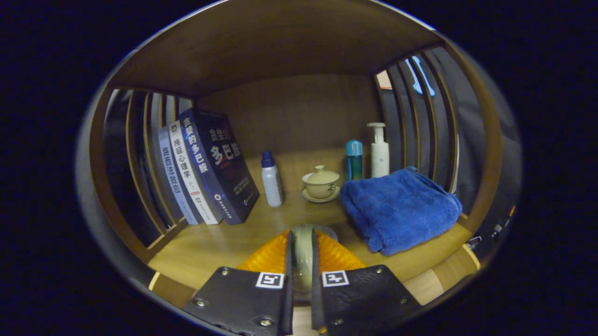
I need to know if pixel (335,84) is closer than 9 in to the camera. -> No.
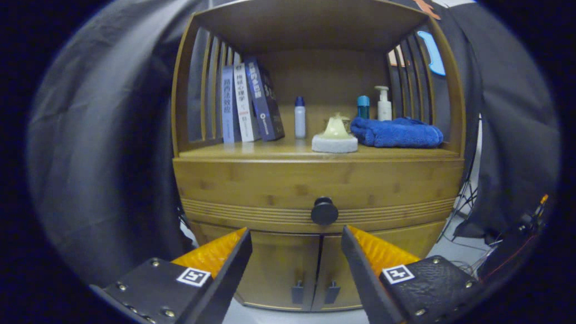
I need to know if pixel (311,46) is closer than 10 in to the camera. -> No.
